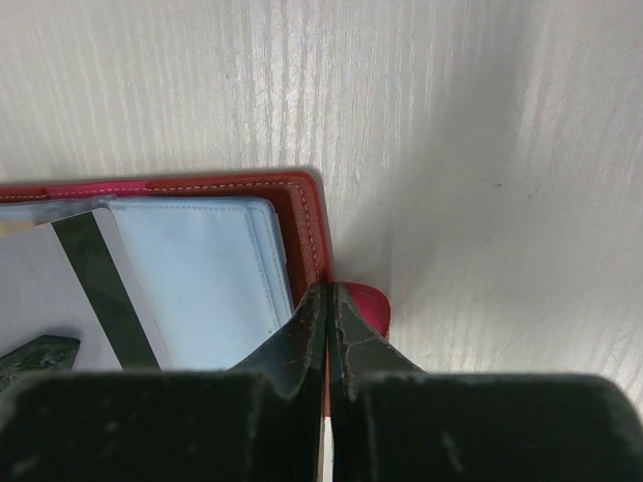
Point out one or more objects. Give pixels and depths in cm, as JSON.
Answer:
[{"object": "grey card", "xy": [29, 291], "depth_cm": 15.4}]

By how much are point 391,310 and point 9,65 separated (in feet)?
0.486

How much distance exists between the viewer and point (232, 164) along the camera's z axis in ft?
0.464

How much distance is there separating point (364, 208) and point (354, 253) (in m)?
0.017

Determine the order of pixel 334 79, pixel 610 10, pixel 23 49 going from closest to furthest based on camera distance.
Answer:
pixel 610 10
pixel 334 79
pixel 23 49

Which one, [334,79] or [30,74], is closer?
[334,79]

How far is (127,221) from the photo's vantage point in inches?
6.06

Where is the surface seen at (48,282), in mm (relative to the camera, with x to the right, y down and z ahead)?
(-94, 14, 155)

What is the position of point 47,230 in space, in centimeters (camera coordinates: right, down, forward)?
(-9.1, -0.4, 15.0)

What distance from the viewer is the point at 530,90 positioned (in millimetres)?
109

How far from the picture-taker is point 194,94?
0.133 meters

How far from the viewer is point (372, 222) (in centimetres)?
13.9

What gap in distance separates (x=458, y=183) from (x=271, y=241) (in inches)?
2.29

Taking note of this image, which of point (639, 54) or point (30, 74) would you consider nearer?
point (639, 54)

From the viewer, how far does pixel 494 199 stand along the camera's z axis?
4.91 inches

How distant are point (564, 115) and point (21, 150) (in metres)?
0.176

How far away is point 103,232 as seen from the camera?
156 millimetres

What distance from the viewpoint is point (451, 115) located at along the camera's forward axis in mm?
117
